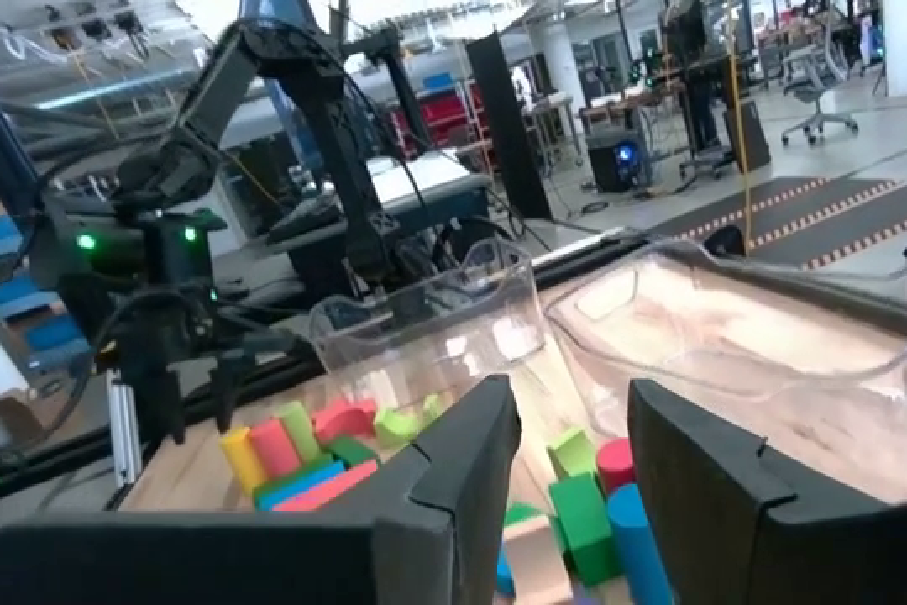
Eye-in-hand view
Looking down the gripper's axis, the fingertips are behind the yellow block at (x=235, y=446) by 291 millimeters.
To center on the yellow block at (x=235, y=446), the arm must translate left.
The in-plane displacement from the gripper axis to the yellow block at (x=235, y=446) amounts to 254 millimeters to the left and 217 millimeters down.
